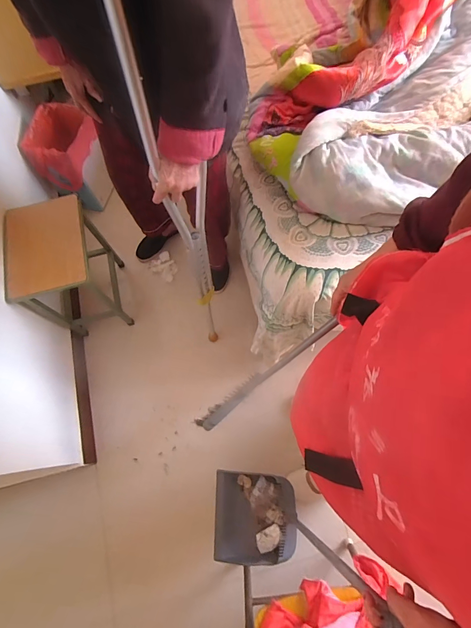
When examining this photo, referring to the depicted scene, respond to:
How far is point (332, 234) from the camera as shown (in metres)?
0.868

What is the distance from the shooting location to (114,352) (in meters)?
1.311

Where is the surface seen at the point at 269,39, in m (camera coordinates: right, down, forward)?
(0.114, -0.922, 1.117)

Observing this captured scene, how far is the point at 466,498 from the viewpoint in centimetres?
15.4

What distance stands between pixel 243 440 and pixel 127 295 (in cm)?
76.4

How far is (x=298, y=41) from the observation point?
114.0 centimetres

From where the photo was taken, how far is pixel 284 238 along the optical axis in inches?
35.07

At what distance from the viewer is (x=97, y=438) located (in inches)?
47.01

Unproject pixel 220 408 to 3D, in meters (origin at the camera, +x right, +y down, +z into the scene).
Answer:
(-0.049, 0.303, 1.071)

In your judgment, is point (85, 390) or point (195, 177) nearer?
point (195, 177)

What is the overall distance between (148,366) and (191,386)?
0.619 feet

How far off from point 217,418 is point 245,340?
17.19 inches

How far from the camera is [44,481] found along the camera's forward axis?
1.336m

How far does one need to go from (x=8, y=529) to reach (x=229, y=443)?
88.1 cm

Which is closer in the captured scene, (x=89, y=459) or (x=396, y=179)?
(x=396, y=179)

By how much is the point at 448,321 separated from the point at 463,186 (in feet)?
0.948

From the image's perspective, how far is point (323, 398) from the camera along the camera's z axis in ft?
1.567

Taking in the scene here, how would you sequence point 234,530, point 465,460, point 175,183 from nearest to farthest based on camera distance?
point 465,460 → point 175,183 → point 234,530

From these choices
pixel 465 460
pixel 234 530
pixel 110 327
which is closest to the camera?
pixel 465 460

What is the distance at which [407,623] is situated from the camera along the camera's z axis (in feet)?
1.277

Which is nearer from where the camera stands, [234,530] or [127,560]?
[234,530]

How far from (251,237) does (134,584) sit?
119.7cm

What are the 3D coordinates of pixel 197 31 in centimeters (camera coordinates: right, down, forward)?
(-5.0, -37.7, 44.4)
